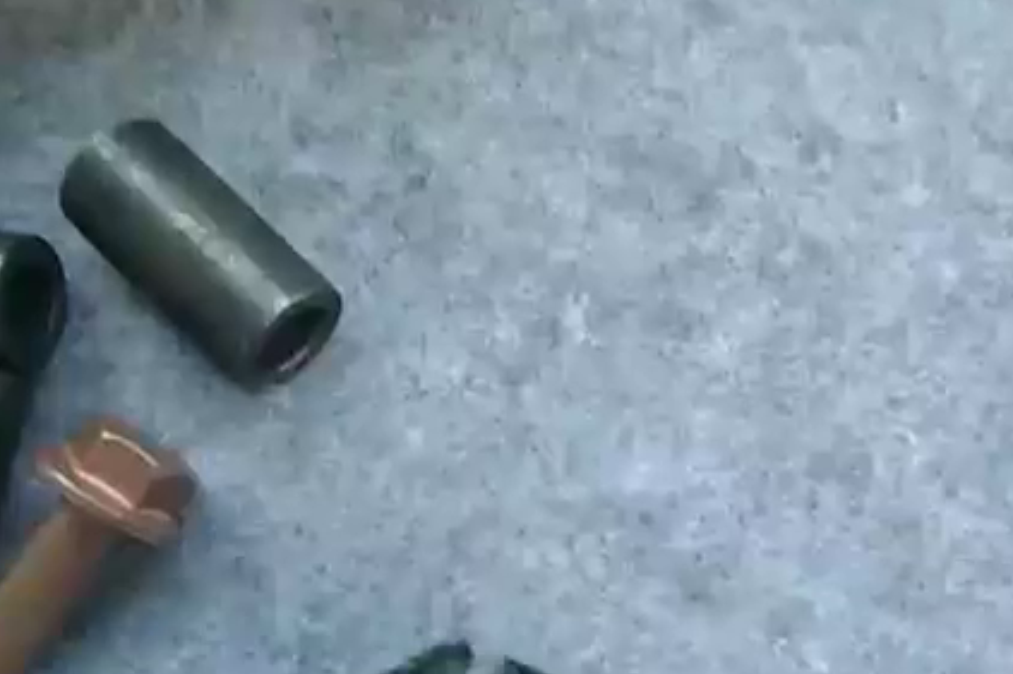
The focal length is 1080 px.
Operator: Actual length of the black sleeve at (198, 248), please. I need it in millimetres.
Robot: approx. 38 mm
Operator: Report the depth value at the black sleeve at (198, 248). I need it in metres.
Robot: approx. 0.134 m
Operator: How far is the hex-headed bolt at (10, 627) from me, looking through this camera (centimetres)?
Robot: approx. 12.6 cm
